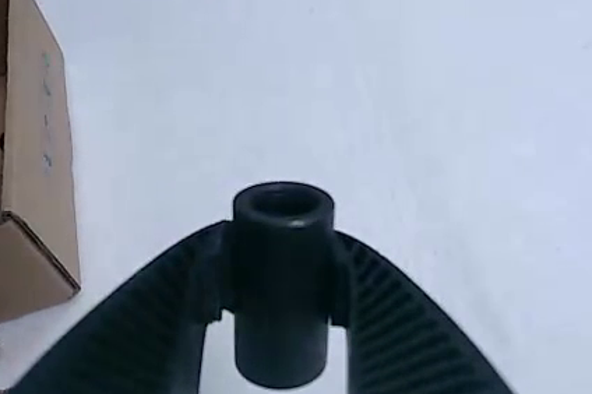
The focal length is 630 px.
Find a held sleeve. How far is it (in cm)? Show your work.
Position in the image: (282, 295)
Edge pixels: (285, 389), (294, 182)
Apparent span = sqrt((294 - 285)**2 + (389 - 182)**2) = 207 px
Actual span ~ 4.1 cm
Depth = focal length * actual span / apparent span = 630 * 4.1 / 207 = 12.5 cm
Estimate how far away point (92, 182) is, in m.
0.261
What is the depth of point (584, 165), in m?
0.222
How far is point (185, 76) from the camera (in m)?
0.290
